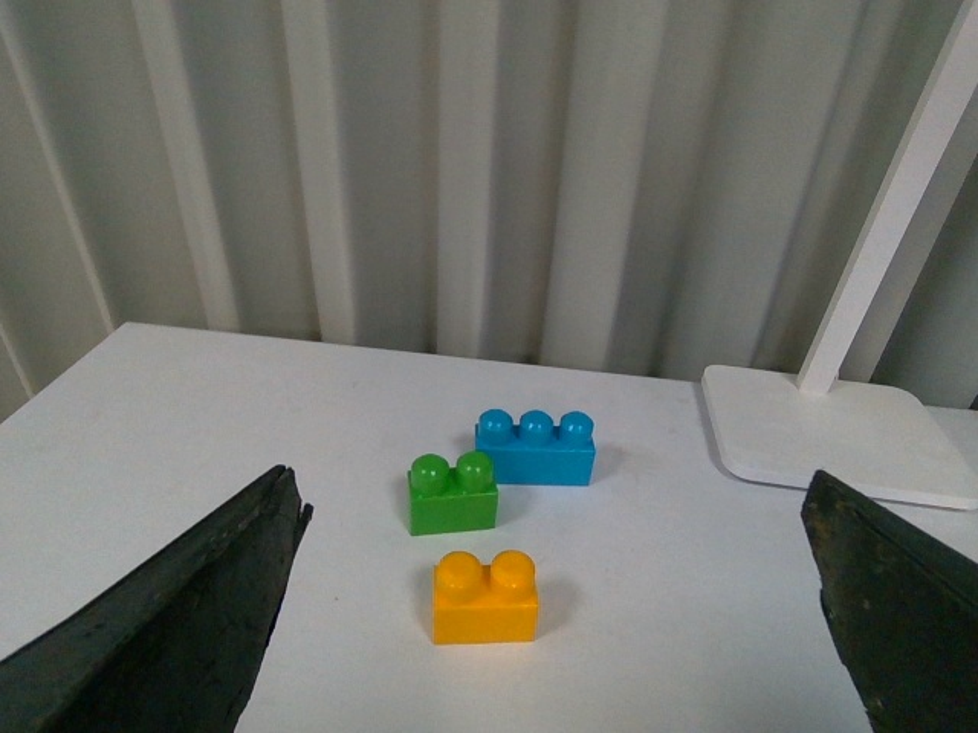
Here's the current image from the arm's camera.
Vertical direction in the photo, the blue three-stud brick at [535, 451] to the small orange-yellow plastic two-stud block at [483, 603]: down.
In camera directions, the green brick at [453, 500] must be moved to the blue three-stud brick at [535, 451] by 6.3 cm right, 2.9 cm up and 4.6 cm forward.
